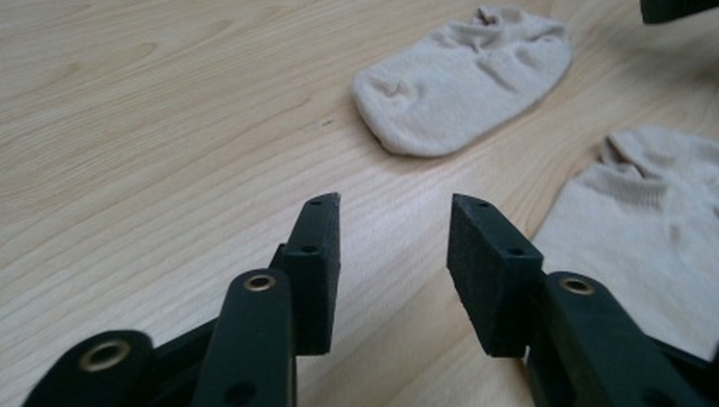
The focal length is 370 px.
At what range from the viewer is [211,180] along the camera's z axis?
0.164 m

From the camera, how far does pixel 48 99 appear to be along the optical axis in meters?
0.184

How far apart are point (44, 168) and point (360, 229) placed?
0.141 m

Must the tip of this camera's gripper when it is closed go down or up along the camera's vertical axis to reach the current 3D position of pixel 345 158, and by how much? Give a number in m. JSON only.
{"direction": "up", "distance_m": 0.028}

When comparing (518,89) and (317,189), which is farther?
(518,89)

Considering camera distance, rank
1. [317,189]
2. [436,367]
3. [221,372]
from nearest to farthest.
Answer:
[221,372]
[436,367]
[317,189]

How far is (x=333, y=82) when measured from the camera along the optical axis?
211 mm

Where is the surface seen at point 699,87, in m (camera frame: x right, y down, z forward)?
(0.223, -0.076, 0.239)

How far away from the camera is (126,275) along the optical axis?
0.136m

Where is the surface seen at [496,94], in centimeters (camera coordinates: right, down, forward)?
(8.2, -6.5, 21.7)

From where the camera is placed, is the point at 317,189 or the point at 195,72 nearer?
the point at 317,189

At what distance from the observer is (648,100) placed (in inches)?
8.90

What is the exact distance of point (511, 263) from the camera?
0.071 m

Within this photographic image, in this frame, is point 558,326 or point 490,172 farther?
point 490,172

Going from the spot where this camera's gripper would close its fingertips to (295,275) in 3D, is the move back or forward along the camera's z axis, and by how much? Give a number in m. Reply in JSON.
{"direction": "back", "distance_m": 0.038}

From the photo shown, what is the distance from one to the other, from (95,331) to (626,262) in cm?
20.8

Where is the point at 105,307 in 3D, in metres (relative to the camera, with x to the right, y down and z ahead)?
(-0.089, 0.037, 0.128)

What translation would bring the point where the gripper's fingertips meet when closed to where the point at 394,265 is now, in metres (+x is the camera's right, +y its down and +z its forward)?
(0.004, 0.018, 0.035)

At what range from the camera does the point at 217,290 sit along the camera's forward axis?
5.32 inches

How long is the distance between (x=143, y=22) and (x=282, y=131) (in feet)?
0.435

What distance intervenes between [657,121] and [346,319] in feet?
0.716

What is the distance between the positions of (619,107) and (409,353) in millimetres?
201

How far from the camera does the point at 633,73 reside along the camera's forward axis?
0.242 m

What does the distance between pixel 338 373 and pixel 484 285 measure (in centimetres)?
6.6

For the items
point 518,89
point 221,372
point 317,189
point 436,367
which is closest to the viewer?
point 221,372

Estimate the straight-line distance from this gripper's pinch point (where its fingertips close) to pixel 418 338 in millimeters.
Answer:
47

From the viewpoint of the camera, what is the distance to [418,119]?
0.197 metres
